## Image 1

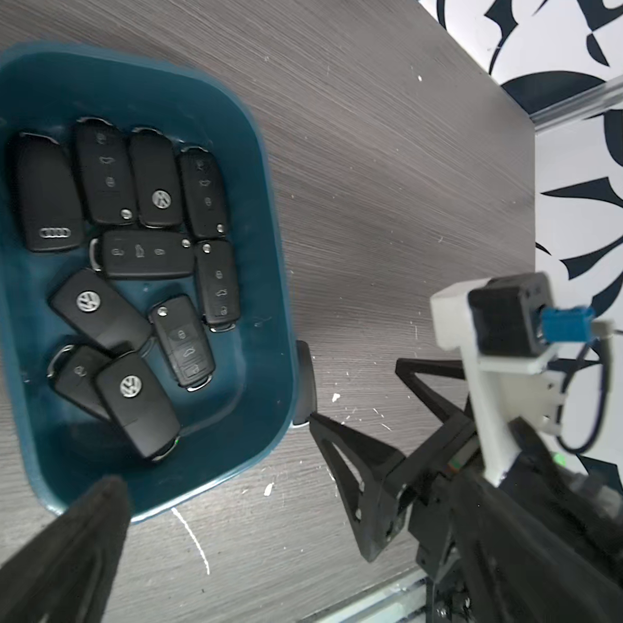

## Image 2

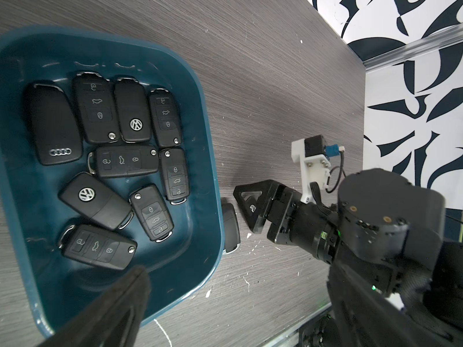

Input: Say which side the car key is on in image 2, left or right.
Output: Left.
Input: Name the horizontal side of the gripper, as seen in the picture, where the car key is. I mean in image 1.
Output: Left.
